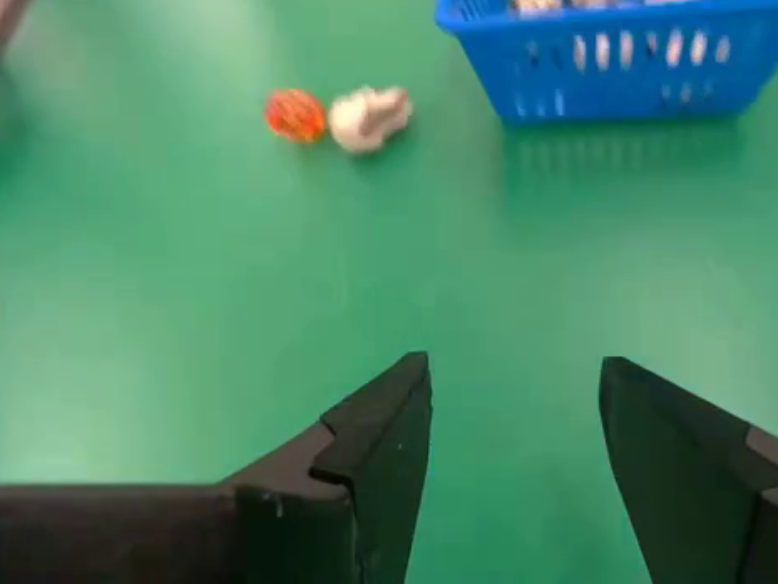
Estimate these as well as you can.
sideways offset of the whitish trinket at [365, 117] from fingertips:
left: 4.9 cm
TCP approach offset of the orange trinket at [296, 114]:
13.3 cm
left or right from the fingertips to the orange trinket at [296, 114]:
left
fingers-to-whitish trinket at [365, 117] vertical offset, gripper frame:
up: 4.3 cm
range to the whitish trinket at [365, 117]:
20.6 cm
